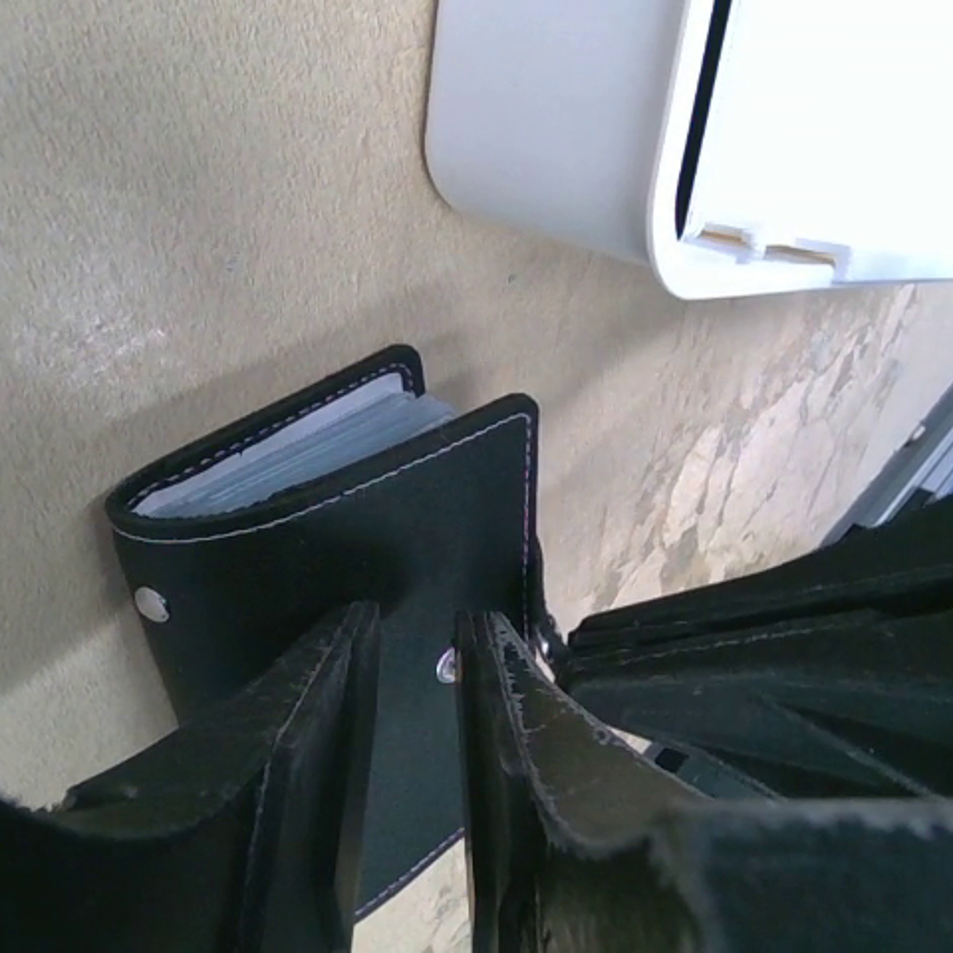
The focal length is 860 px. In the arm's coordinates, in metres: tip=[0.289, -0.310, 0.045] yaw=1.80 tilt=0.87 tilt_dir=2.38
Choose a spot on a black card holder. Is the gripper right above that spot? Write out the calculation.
Black card holder: pixel (404, 535)
Going straight down, the gripper lands at: (387, 604)
Gap right in the picture ≈ 0.004 m
Gap up in the picture ≈ 0.012 m
Picture right, in the arm's axes = (cos(yaw), sin(yaw)) = (cos(1.80), sin(1.80)) = (-0.227, 0.974)
Picture up, in the arm's axes = (-sin(yaw), cos(yaw)) = (-0.974, -0.227)
Move = gap right · picture right + gap up · picture up = 0.004 · (-0.227, 0.974) + 0.012 · (-0.974, -0.227) = (-0.013, 0.001) m
Target = tip + move = (0.289, -0.310) + (-0.013, 0.001) = (0.276, -0.309) m
Distance to move = √((-0.013)² + 0.001²) = 0.013 m
Lined up (within 0.02 m)? 0.013 < 0.02, so yes
